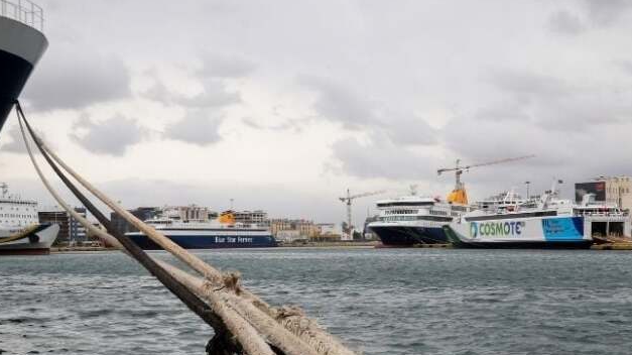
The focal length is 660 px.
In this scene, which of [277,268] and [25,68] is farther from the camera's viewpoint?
[277,268]

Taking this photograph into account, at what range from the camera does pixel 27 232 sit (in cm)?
7355

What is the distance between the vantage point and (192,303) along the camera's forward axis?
5368 mm

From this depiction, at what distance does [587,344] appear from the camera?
11.0 metres

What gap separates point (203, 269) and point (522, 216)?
77080 mm

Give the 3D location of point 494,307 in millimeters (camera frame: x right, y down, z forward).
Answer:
(4891, 3551, 17528)

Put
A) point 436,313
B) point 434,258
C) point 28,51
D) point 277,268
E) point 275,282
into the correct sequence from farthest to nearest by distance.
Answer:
point 434,258 > point 277,268 > point 275,282 > point 436,313 > point 28,51

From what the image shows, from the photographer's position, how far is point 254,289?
26.9 metres

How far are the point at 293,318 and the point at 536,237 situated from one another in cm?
7633

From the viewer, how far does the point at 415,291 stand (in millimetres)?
23387

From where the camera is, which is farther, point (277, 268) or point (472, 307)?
point (277, 268)

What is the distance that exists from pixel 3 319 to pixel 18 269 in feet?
108

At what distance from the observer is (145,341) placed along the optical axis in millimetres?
11679

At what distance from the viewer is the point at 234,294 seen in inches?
184

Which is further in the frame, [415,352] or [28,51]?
[28,51]

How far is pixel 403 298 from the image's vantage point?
2113cm

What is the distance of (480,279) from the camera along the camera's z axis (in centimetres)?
2932

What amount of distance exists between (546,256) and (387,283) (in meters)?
38.0

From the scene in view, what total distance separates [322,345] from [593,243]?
79082 mm

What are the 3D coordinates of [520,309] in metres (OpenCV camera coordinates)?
(5.41, 3.48, 16.87)

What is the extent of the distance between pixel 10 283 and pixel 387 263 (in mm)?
27186

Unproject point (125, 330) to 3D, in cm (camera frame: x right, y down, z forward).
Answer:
(-384, 311, 1339)

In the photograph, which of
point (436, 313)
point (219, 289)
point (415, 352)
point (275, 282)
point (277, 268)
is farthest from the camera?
point (277, 268)
